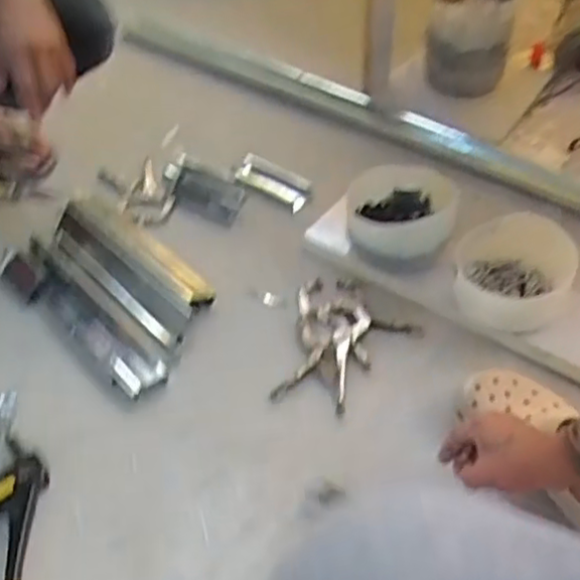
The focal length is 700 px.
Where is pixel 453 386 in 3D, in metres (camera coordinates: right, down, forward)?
(0.197, 0.116, 0.835)

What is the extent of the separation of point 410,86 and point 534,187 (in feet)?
1.32

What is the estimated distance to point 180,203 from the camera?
1087 mm

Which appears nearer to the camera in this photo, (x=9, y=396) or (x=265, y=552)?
(x=265, y=552)

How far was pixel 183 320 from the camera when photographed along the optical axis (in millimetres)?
927

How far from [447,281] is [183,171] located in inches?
19.22

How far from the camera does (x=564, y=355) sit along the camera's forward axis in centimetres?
89.3

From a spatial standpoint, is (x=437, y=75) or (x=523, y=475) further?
(x=437, y=75)

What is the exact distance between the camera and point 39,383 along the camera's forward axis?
894 millimetres

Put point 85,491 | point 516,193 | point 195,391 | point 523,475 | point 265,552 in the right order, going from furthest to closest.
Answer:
point 516,193 > point 195,391 > point 85,491 > point 265,552 > point 523,475

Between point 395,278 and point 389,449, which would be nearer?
point 389,449

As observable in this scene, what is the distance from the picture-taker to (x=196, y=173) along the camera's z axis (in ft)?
3.86

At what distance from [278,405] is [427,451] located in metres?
0.19

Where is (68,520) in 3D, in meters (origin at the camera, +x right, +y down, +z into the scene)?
(-0.235, 0.245, 0.745)

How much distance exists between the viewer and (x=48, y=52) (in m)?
0.92

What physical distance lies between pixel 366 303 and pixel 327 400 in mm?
154

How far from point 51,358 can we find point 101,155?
362mm

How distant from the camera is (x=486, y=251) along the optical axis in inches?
36.54

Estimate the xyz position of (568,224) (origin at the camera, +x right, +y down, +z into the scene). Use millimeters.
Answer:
(394, -93, 979)

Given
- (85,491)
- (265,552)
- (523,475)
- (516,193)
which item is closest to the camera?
(523,475)

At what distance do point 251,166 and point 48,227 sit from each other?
334 mm

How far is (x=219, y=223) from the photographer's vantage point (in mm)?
1087

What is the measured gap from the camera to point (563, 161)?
1.10 m
